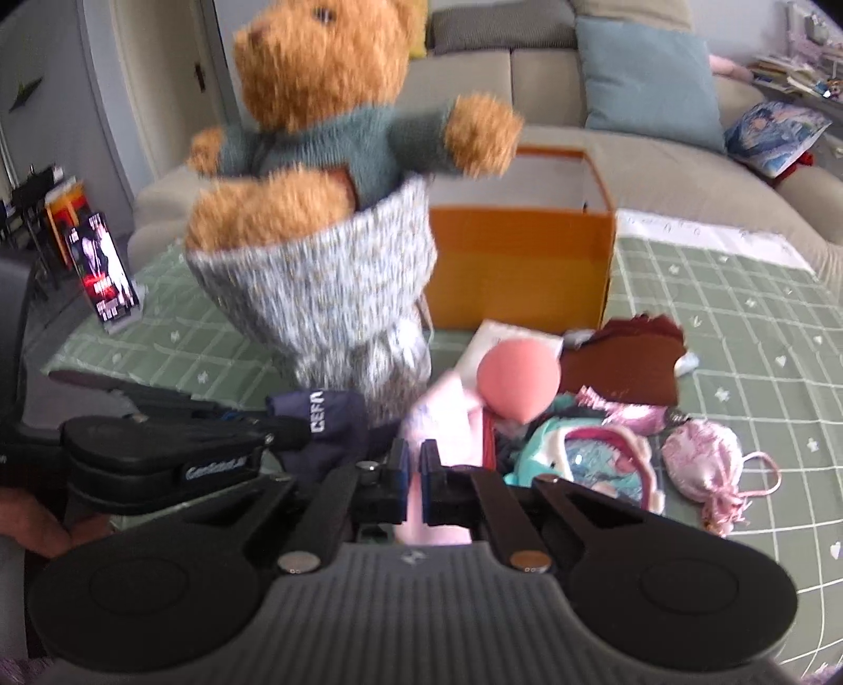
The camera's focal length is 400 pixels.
Q: To bring the pink ball over to the orange box at <525, 243>, does the robot need to move it down or up in the image?
A. down
B. up
A: B
Q: With respect to the picture, does the orange box at <525, 243> head down or up to reach the pink drawstring bag at <704, 457>?
A. up
B. down
A: B
Q: which direction does the pink cloth at <449, 414> need to be dragged to reach the pink drawstring bag at <704, 457>, right or left?
A. right
B. left
A: A
Q: Given that the pink ball won't move, must the pink drawstring bag at <704, 457> go left or right to reach it?
A. left
B. right
A: A
